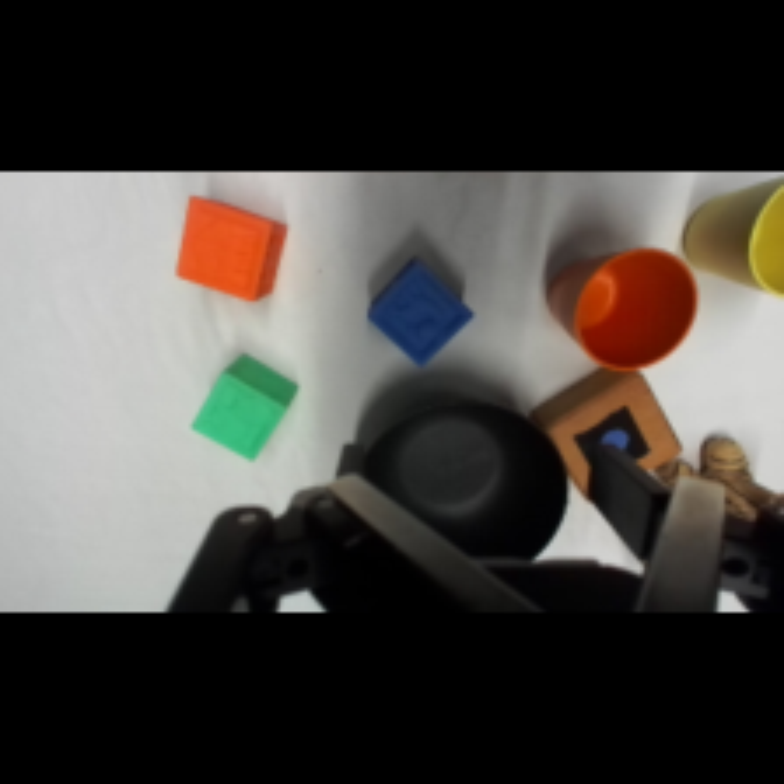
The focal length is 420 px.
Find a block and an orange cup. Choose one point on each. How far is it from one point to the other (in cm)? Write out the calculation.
Block: pixel (232, 250), depth ≈ 28.4 cm
Orange cup: pixel (631, 313), depth ≈ 32.6 cm
Gap across the image ≈ 29.3 cm
Depth gap = 32.6 - 28.4 = 4.2 cm
Distance = √(gap across the image² + depth gap²) = √(29.3² + 4.2²) = 29.6 cm
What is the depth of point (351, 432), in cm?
38.7
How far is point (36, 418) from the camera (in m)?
0.380
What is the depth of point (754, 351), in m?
0.366
